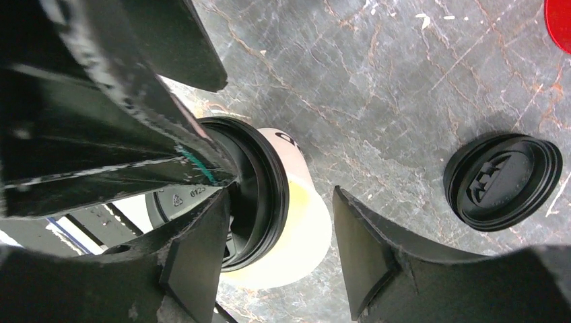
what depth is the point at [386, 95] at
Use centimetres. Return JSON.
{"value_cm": 24.7}

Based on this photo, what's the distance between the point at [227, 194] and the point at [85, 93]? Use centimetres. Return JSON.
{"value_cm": 8.0}

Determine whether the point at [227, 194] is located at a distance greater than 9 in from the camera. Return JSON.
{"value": false}

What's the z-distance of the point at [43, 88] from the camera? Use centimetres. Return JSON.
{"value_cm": 6.5}

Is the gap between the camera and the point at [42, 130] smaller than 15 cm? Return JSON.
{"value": true}

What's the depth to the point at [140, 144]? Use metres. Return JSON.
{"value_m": 0.093}

